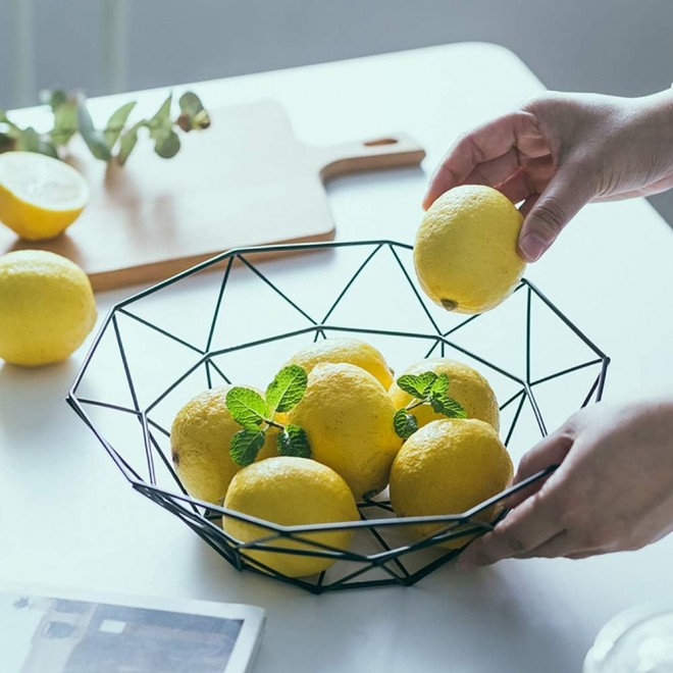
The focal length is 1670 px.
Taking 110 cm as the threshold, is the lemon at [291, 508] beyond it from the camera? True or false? false
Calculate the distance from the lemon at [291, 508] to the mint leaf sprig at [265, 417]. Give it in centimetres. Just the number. 5.5
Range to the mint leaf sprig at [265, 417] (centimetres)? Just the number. 78.1
